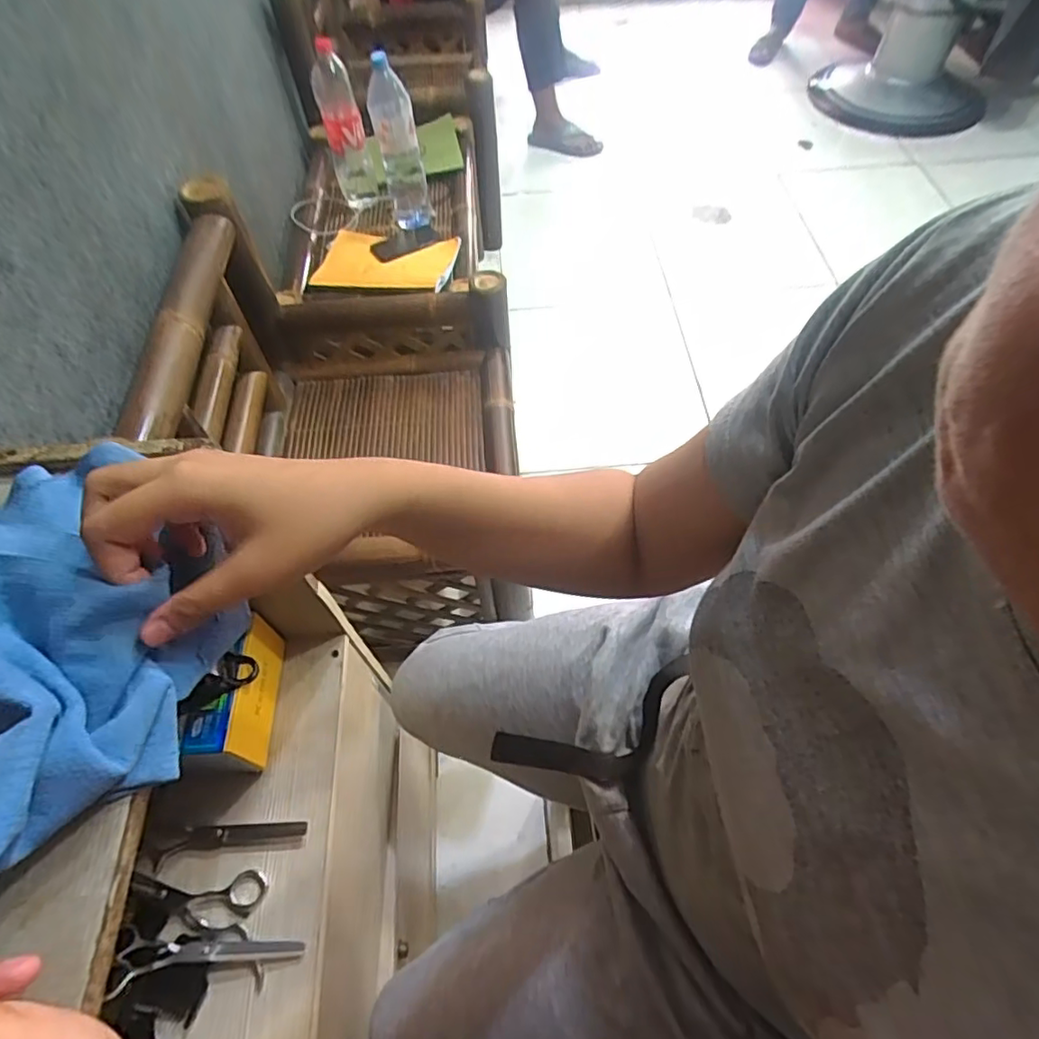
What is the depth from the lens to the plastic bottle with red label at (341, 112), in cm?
129.8
